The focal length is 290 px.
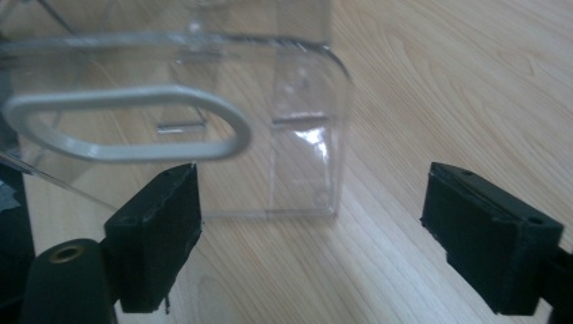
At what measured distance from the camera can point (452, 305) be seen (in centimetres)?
16.1

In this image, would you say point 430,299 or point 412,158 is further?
point 412,158

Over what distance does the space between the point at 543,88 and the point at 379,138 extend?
12.9 centimetres

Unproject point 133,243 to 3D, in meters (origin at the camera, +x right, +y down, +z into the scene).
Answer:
(-0.033, 0.018, 0.063)

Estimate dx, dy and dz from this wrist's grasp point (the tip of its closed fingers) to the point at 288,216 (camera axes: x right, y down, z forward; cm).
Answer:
(-0.7, 2.8, 8.5)

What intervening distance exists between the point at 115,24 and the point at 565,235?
0.433m

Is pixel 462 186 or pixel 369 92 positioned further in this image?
pixel 369 92

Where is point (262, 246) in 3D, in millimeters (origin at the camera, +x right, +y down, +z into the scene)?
(-15, 54, 190)

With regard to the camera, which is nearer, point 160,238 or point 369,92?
point 160,238

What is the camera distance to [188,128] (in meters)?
0.248

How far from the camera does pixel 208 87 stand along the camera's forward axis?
0.859 ft

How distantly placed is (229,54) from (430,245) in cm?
23.1

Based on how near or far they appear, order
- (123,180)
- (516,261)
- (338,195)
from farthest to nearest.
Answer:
(123,180) > (338,195) > (516,261)

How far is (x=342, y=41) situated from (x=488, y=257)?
237mm

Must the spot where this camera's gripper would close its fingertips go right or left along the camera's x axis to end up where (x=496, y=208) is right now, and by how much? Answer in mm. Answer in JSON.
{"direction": "right", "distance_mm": 42}

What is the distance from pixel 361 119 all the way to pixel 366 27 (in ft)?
0.340

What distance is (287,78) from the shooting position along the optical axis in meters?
0.254

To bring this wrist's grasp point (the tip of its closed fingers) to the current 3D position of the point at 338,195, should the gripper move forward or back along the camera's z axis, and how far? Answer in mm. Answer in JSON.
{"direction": "forward", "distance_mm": 87}

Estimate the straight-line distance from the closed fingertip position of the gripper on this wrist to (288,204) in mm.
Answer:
91

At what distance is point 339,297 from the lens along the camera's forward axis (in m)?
0.170

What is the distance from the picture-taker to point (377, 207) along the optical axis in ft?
0.630

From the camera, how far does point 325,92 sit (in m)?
0.242

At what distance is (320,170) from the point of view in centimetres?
21.0

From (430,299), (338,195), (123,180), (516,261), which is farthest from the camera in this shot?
(123,180)

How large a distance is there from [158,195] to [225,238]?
128 millimetres

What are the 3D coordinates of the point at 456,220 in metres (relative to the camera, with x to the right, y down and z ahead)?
(0.047, 0.016, 0.080)

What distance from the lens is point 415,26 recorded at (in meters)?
0.263
